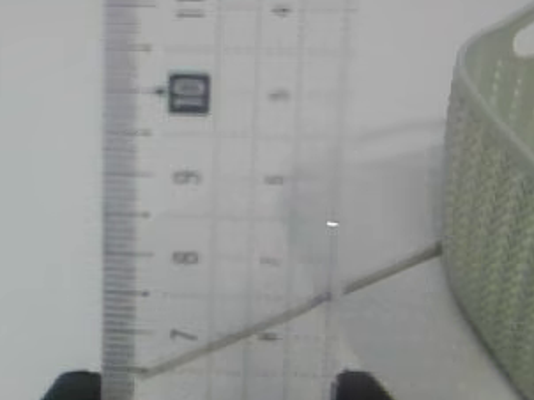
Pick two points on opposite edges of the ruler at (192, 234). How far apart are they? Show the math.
Real span ~ 2.9 cm
Edges: (104, 234), (336, 235)
Span in pixels = sqrt((336 - 104)**2 + (235 - 234)**2) = 232 px
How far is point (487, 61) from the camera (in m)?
0.30
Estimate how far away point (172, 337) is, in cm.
10.9
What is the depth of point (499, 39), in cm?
29.7
